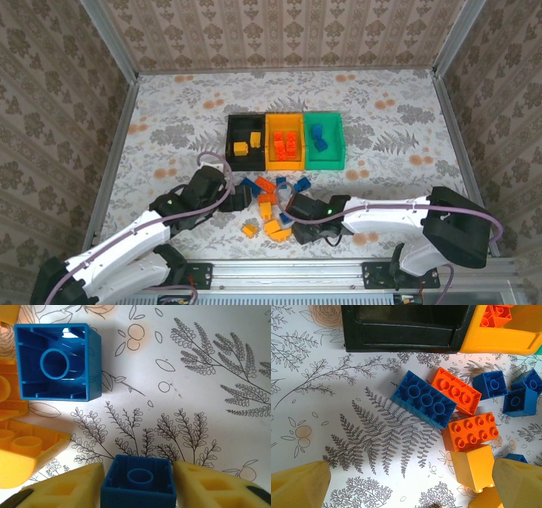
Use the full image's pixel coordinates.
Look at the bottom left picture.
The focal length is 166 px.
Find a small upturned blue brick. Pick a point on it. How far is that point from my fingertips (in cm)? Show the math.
Where the fingertips would meet: pixel (138, 469), depth ≈ 9.3 cm
Small upturned blue brick: pixel (136, 485), depth ≈ 7.4 cm
Forward = object depth - fingertip depth = 7.4 - 9.3 = -1.9 cm
Right of the fingertips ≈ -0.1 cm
Down from the fingertips ≈ 0.0 cm
Distance = √(forward² + right² + down²) = √((-1.9)² + (-0.1)² + 0.0²) = 1.9 cm
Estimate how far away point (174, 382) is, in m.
0.089
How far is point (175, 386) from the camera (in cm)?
8.9
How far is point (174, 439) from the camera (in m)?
0.094
